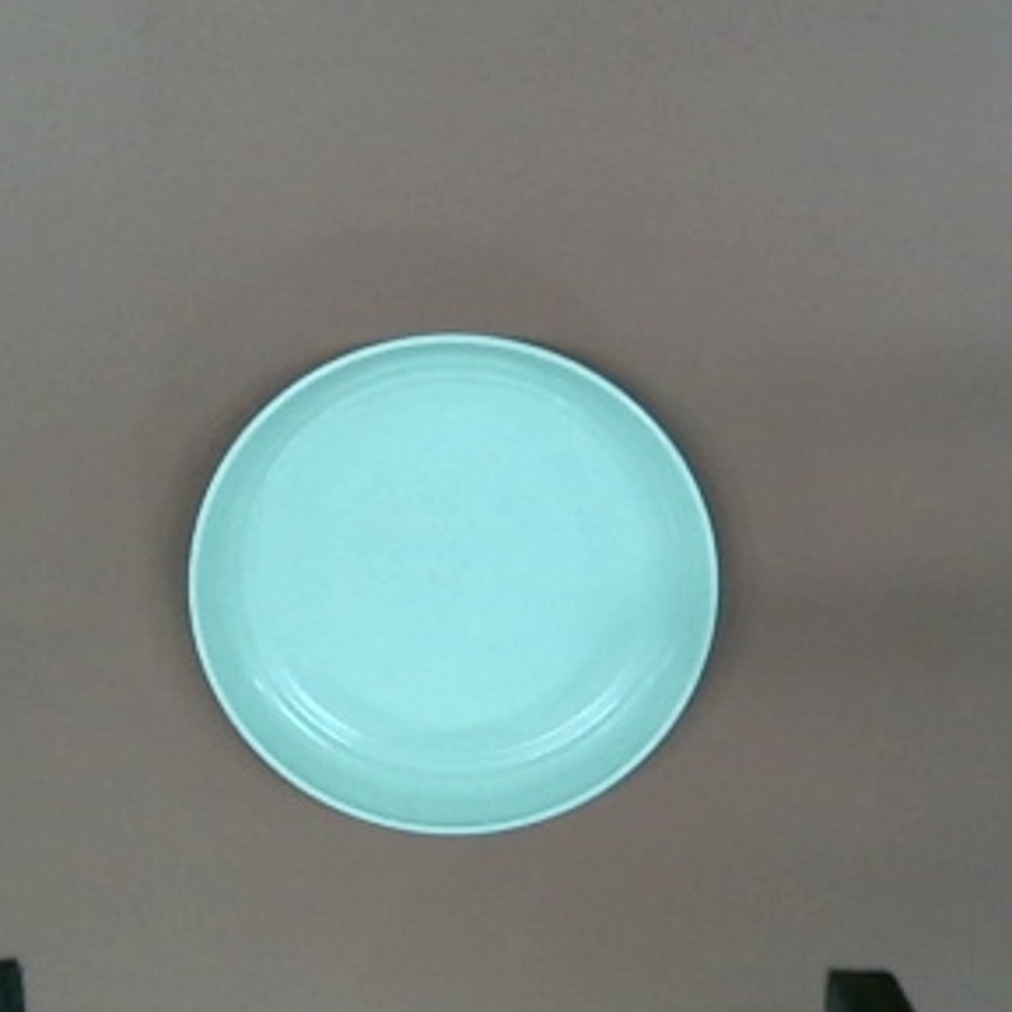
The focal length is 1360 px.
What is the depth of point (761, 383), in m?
0.515
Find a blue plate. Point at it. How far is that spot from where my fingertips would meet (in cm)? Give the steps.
Where the fingertips would meet: at (437, 999), depth ≈ 16.4 cm
Blue plate: at (453, 544), depth ≈ 52.6 cm
Forward = object depth - fingertip depth = 52.6 - 16.4 = 36.2 cm
Right of the fingertips ≈ -1.8 cm
Down from the fingertips ≈ -4.5 cm
Distance = √(forward² + right² + down²) = √(36.2² + (-1.8)² + (-4.5)²) = 36.5 cm
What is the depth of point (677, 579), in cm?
52.4
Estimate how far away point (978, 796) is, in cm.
56.5
